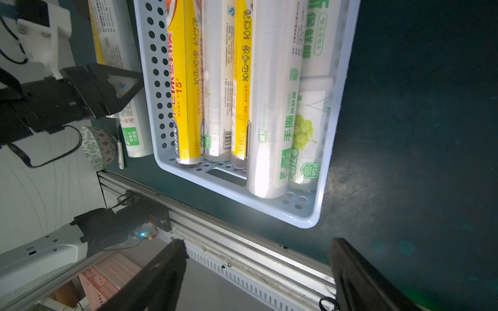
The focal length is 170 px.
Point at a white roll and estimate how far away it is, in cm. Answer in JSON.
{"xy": [279, 16], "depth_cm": 13.7}
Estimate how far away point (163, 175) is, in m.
0.429
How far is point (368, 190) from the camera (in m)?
0.213
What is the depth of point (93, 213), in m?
0.399
